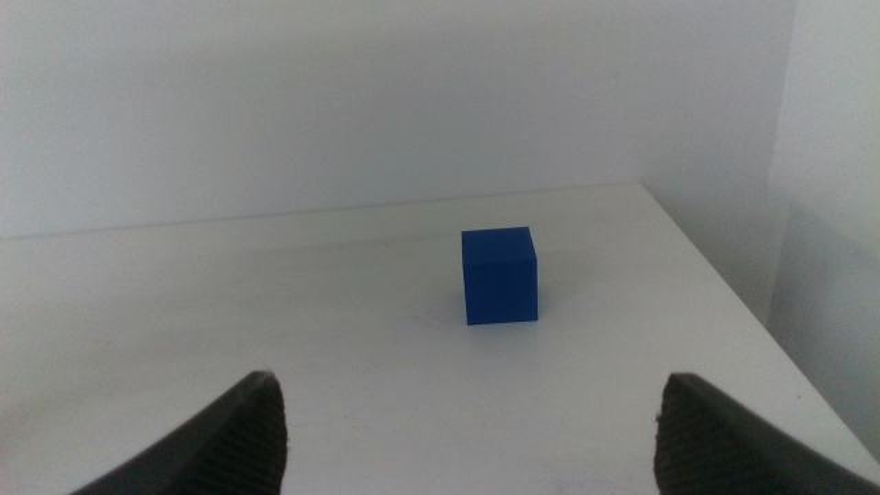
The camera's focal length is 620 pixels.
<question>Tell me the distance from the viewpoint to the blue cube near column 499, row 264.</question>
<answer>Estimated at 43 cm.</answer>
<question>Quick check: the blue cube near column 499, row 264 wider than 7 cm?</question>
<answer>Nope</answer>
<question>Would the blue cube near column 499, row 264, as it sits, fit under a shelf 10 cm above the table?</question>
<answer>Yep</answer>
